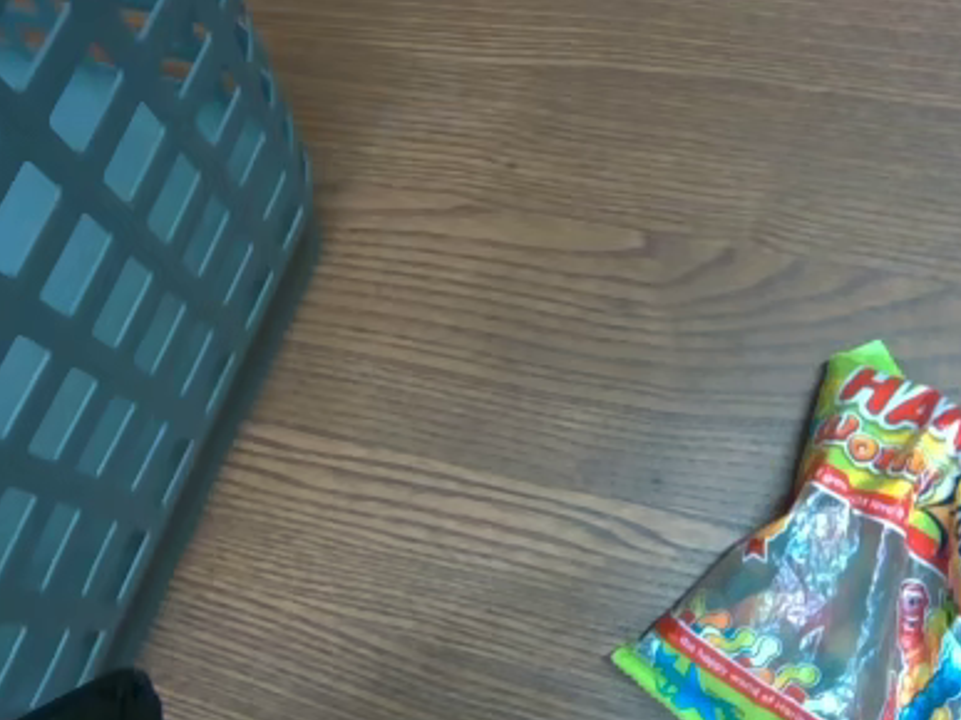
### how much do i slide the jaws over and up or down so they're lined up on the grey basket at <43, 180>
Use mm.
left by 131 millimetres / up by 42 millimetres

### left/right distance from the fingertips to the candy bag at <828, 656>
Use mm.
right by 84 millimetres

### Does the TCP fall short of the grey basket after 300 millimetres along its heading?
no

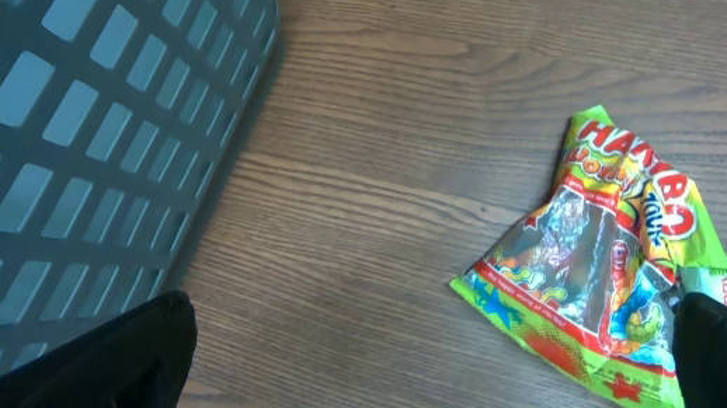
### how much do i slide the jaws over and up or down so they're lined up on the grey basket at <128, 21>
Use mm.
left by 132 millimetres / up by 38 millimetres

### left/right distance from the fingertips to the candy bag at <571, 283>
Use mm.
right by 84 millimetres

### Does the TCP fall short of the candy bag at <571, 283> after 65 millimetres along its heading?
yes

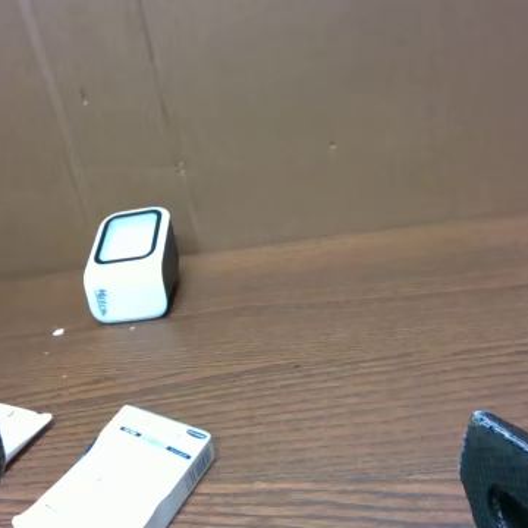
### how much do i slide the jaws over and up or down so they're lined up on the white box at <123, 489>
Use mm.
left by 65 millimetres / down by 175 millimetres

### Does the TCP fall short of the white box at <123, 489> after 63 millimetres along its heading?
yes

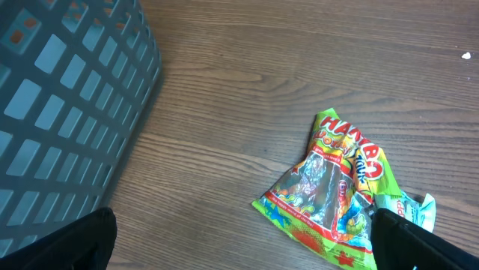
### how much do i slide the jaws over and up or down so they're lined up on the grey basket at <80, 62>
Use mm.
left by 132 millimetres / up by 39 millimetres

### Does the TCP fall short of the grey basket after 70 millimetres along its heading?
yes

